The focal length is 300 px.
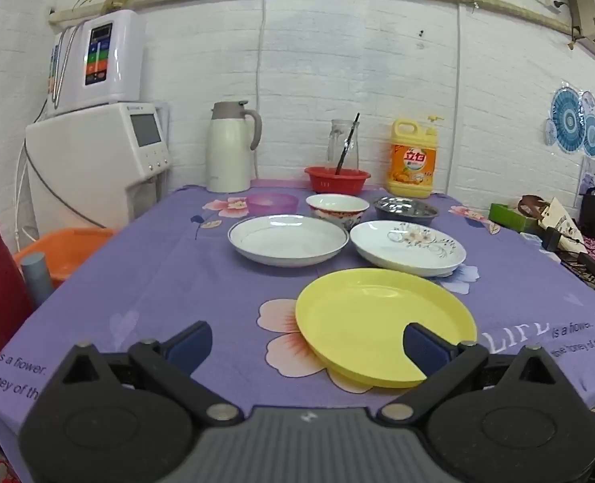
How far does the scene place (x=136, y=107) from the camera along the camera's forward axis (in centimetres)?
67.0

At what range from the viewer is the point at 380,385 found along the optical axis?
205 millimetres

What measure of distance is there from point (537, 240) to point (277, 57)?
0.979m

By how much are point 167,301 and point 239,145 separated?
1.845 feet

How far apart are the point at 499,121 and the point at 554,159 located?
1.273 feet

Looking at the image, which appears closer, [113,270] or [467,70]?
[113,270]

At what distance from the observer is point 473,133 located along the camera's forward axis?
88.2 centimetres

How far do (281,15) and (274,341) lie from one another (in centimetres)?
92.8

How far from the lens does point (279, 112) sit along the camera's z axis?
85.5 cm

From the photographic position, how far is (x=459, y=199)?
0.969 metres

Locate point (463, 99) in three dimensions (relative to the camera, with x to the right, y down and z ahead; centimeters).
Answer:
(56.5, -50.1, 83.8)

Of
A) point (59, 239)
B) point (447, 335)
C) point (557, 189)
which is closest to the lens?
point (447, 335)

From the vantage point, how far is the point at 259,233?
0.474 metres

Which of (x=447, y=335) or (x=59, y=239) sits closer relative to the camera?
(x=447, y=335)

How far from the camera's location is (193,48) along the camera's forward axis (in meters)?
0.758

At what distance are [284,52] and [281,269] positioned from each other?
73.1 cm

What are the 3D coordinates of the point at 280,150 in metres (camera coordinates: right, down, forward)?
(-0.054, -0.282, 0.898)

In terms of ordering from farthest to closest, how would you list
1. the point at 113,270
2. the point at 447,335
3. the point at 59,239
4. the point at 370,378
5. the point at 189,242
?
1. the point at 59,239
2. the point at 189,242
3. the point at 113,270
4. the point at 447,335
5. the point at 370,378

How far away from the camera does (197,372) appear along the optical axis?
8.57 inches

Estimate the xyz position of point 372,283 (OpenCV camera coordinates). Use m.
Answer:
(0.090, 0.050, 0.349)

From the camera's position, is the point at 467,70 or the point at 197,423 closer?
the point at 197,423

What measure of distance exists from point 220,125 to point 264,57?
0.900ft

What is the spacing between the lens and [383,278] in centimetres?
34.8
